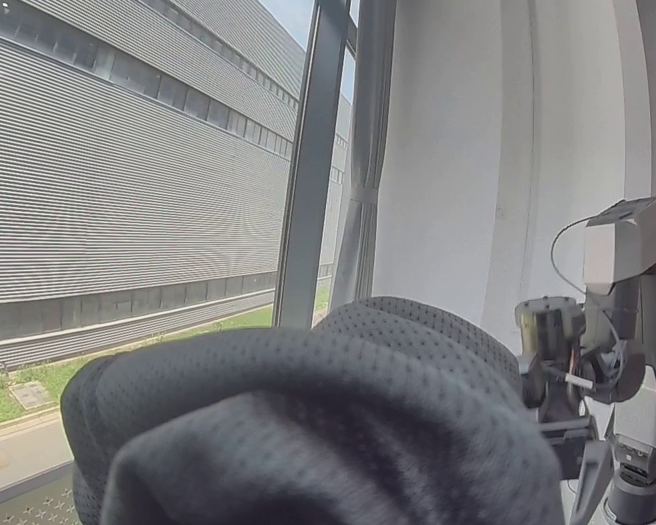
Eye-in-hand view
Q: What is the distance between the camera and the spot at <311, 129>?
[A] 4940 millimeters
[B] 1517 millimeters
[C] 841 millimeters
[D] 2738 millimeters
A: B
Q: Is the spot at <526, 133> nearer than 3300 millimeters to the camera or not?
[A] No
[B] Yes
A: B
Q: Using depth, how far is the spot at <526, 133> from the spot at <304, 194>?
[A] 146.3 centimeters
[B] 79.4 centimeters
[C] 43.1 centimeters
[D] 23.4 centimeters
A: A
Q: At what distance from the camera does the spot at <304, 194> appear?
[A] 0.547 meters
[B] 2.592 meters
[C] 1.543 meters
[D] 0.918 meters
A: C
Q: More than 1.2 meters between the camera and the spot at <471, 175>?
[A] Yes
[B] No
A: A
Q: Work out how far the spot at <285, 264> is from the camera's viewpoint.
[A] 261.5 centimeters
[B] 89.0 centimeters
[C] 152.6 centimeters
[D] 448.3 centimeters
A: C
